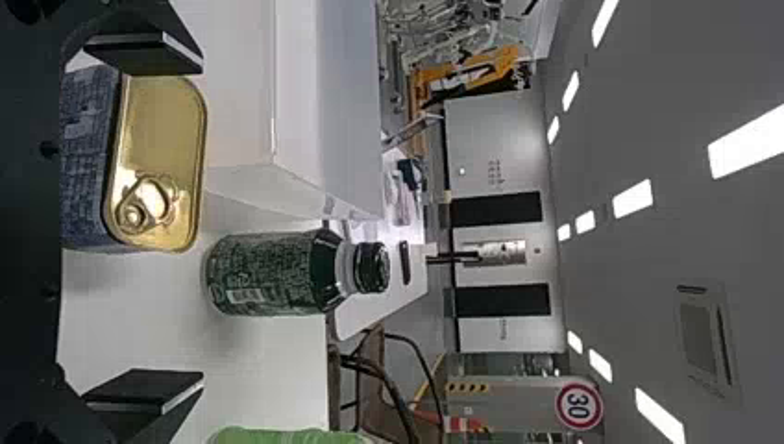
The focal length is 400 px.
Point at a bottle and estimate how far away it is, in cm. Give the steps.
Location: (278, 272)
Endpoints: (208, 280), (388, 265)
Span in the image = sqrt((388 - 208)^2 + (280 - 265)^2) = 181 px
Physical span: about 13.4 cm
Depth = focal length * physical span / span in the image = 400 * 13.4 / 181 = 29.6 cm
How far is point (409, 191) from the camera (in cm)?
158.8
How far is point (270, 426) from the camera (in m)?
0.375
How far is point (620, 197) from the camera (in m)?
4.572
